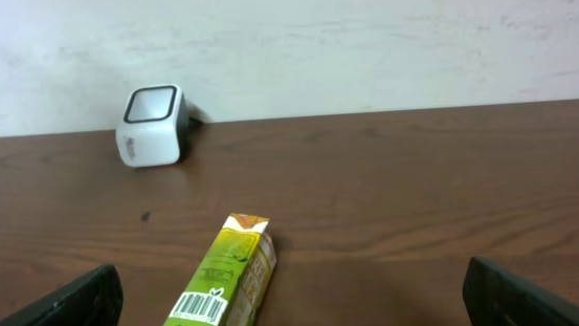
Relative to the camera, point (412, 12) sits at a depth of 52.4 cm.
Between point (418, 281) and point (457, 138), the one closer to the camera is point (418, 281).
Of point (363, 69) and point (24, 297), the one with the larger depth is point (363, 69).
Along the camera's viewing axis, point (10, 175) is 51.8 cm out.
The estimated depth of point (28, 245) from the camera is 36.9 cm.
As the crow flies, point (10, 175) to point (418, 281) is 59.4 cm.
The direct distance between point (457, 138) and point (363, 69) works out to 18.5 cm.
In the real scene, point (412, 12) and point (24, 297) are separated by 60.1 cm, point to point.
